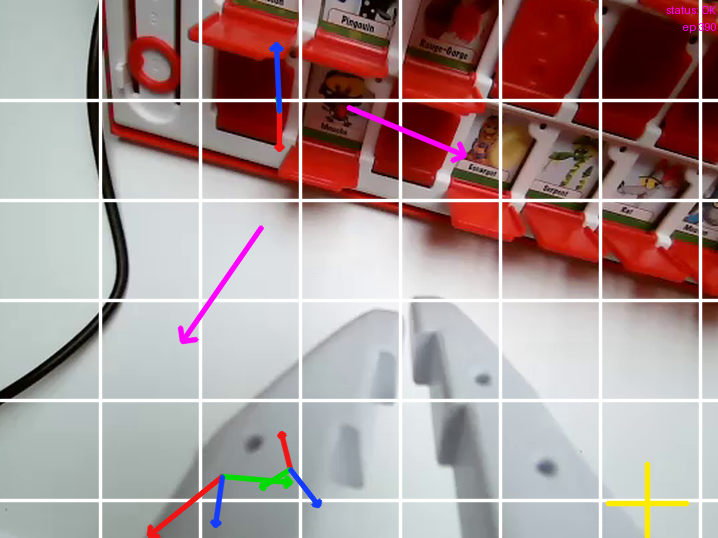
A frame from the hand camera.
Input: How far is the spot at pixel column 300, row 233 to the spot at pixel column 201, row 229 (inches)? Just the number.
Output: 1.6
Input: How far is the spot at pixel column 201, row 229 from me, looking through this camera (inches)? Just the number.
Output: 7.6
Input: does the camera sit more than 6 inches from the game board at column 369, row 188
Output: Yes.
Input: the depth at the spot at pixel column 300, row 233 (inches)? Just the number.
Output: 7.8
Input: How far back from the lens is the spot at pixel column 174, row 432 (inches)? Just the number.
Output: 7.2
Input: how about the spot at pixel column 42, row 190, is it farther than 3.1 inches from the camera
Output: Yes.
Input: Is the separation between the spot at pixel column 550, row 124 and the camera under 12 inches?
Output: Yes.
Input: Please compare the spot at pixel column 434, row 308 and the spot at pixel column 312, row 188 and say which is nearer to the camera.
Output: spot at pixel column 434, row 308
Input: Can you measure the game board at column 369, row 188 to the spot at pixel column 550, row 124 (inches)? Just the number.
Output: 2.8
